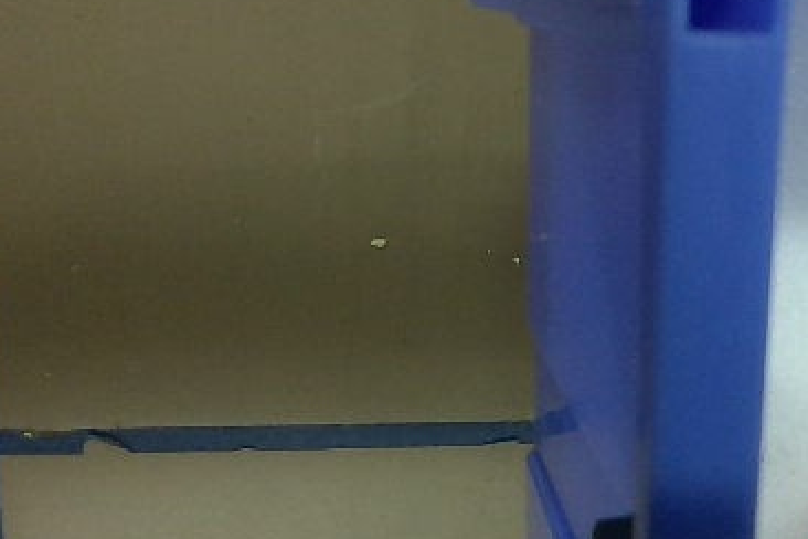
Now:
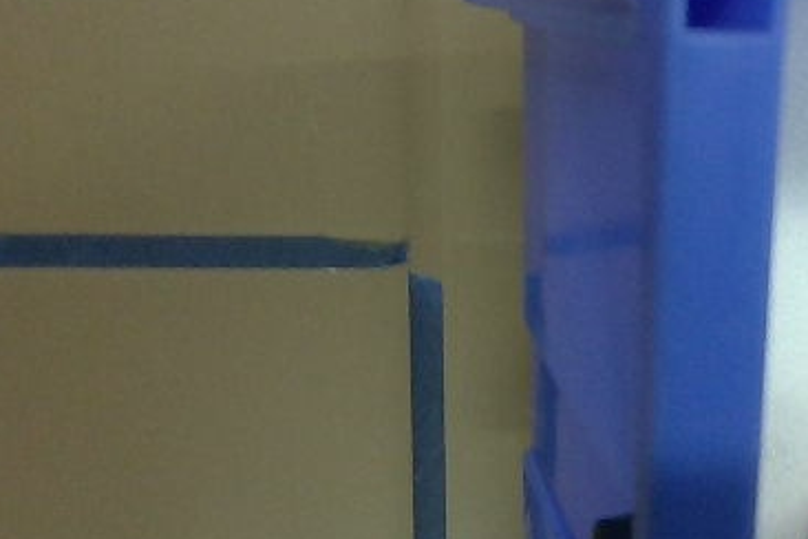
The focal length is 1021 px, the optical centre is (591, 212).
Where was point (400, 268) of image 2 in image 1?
out of view
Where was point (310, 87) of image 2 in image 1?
out of view
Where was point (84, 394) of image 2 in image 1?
out of view
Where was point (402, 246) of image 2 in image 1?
out of view
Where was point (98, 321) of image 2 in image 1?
out of view
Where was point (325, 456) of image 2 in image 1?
out of view
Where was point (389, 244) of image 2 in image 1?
out of view
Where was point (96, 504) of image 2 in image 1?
out of view
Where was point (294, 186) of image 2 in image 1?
out of view
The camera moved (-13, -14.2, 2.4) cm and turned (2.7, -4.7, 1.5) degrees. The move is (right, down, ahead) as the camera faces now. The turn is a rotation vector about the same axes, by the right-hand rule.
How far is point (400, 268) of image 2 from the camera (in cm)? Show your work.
Same point in image 1: out of view, so can't triangulate
Estimated depth ≈ 30.2 cm
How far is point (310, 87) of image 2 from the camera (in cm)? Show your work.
Same point in image 1: out of view, so can't triangulate
Estimated depth ≈ 29.0 cm
